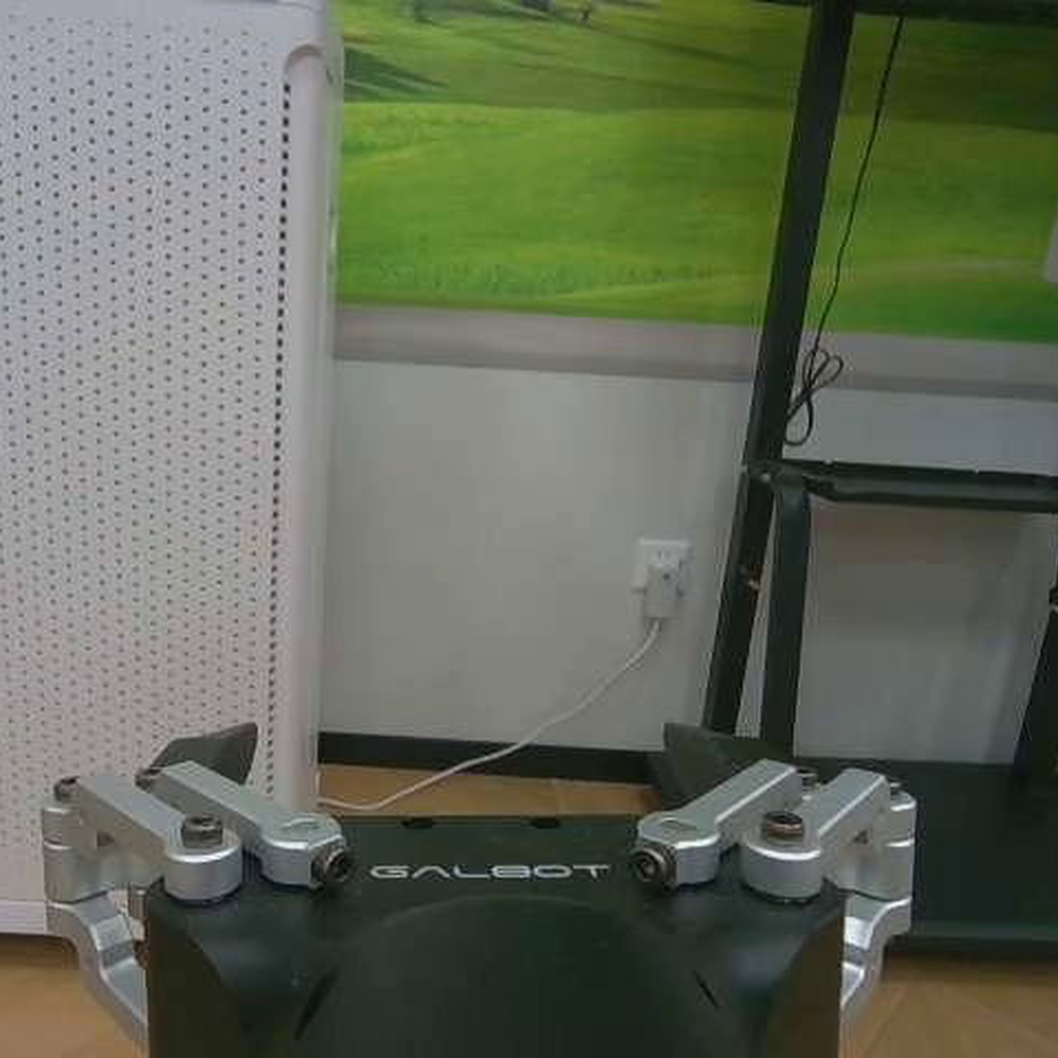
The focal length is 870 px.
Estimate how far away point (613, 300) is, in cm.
131.4
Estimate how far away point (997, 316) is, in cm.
130.8
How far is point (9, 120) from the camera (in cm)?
77.3
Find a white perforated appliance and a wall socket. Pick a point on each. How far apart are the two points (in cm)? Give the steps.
White perforated appliance: pixel (29, 230), depth ≈ 79.7 cm
Wall socket: pixel (662, 560), depth ≈ 140.2 cm
Difference across the image ≈ 82.1 cm
Depth difference = 140.2 - 79.7 = 60.5 cm
Distance = √(difference across the image² + depth difference²) = √(82.1² + 60.5²) = 102.0 cm
